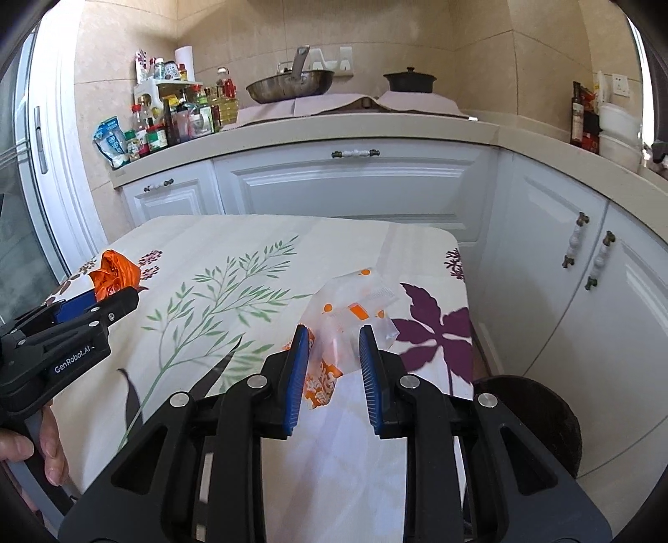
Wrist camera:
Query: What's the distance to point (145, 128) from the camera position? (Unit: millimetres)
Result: 600
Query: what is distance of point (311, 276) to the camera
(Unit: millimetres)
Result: 306
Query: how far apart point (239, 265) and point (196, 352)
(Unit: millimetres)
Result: 151
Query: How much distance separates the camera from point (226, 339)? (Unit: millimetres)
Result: 229
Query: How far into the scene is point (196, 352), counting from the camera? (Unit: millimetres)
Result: 215
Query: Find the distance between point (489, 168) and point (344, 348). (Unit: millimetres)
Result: 728
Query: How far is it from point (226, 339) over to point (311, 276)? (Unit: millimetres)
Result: 125
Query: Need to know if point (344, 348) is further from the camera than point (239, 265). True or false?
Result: False.
